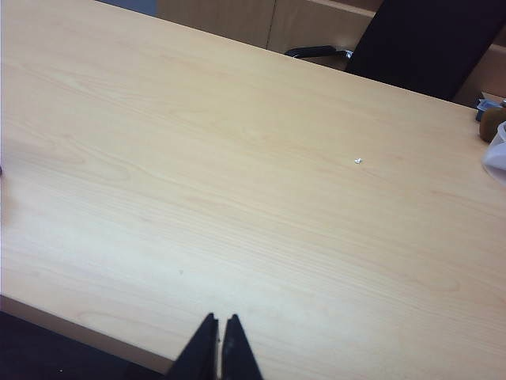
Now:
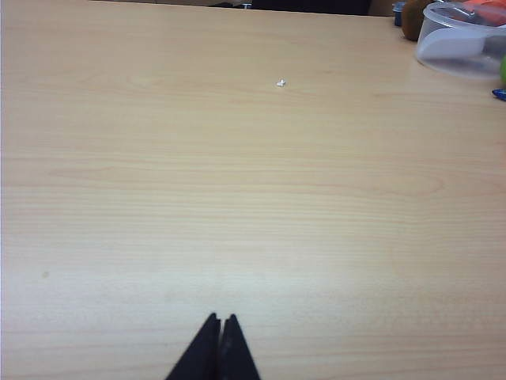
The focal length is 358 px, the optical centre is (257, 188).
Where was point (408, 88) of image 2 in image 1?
[463, 191]
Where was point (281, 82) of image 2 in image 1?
[358, 160]
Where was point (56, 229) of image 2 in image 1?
[187, 242]
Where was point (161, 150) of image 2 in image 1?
[258, 199]
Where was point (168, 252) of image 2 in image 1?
[252, 279]
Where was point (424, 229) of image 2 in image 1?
[430, 317]
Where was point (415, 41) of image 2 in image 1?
[487, 144]
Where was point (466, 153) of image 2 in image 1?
[489, 266]
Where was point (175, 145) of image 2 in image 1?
[268, 197]
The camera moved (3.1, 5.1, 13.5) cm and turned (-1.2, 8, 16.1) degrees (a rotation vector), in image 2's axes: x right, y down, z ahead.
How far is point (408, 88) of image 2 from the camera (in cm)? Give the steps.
In image 1: (463, 191)
Lens distortion: small
Without the rotation = (463, 191) rotated by (1.2, -8, -16.1) degrees = (394, 137)
Disparity in y = 137 − 88 = 49 px
Pixels from centre = 137 − 188 = -51 px
Depth = (focal length × move down − pixels from centre × move ahead) / disparity = (358 × 5.1 − (-51) × 13.5) / 49 = (1825.8 − (-688.5)) / 49 = 2514.3 / 49 = 51.3 cm
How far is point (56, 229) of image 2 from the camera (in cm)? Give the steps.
In image 1: (187, 242)
Lens distortion: small
Without the rotation = (187, 242) rotated by (1.2, -8, -16.1) degrees = (152, 261)
Disparity in x = 152 − 56 = 96 px
Pixels from centre = 152 − 257 = -105 px
Depth = (focal length × move right − pixels from centre × move ahead) / disparity = (358 × 3.1 − (-105) × 13.5) / 96 = (1109.8 − (-1417.5)) / 96 = 2527.3 / 96 = 26.3 cm
